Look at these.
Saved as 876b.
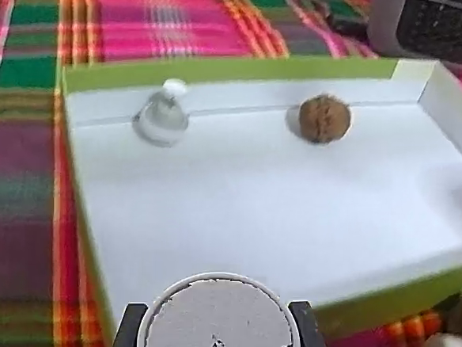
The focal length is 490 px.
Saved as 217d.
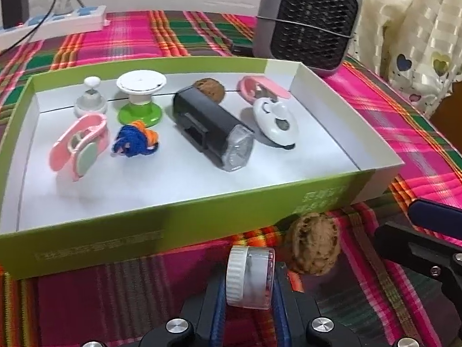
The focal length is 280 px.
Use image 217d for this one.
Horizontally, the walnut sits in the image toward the right.
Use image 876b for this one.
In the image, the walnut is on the right.
